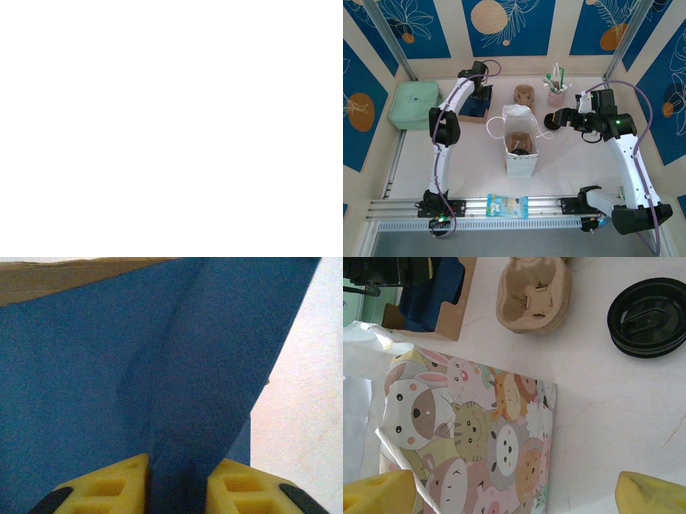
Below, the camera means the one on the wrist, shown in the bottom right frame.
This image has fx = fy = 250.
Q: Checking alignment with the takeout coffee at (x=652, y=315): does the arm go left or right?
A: right
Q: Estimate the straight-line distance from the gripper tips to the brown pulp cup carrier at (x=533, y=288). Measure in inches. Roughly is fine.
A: approx. 14 in
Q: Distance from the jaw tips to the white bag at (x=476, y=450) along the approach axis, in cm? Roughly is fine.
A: approx. 10 cm
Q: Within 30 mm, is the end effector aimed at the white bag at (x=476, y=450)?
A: no
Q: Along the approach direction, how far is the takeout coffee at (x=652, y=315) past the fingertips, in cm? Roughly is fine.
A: approx. 23 cm
